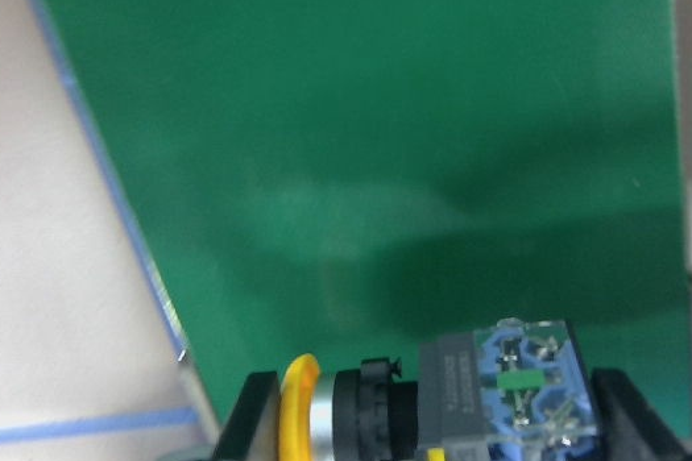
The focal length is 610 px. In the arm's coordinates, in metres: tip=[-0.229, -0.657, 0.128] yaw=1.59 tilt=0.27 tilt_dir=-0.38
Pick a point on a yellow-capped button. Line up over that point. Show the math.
Yellow-capped button: at (485, 385)
Going straight down, the gripper lands at: (431, 394)
Error right in the picture ≈ 0.012 m
Error up in the picture ≈ 0.015 m
Picture right, in the arm's axes = (cos(yaw), sin(yaw)) = (cos(1.59), sin(1.59)) = (-0.019, 1.000)
Picture up, in the arm's axes = (-sin(yaw), cos(yaw)) = (-1.000, -0.019)
Move = error right × picture right + error up × picture up = 0.012 × (-0.019, 1.000) + 0.015 × (-1.000, -0.019) = (-0.015, 0.012) m
Target = tip + move = (-0.229, -0.657) + (-0.015, 0.012) = (-0.244, -0.645) m
Length of the move = √((-0.015)² + 0.012²) = 0.019 m
Lined up before the move (within 0.02 m)? 0.019 < 0.02, so yes
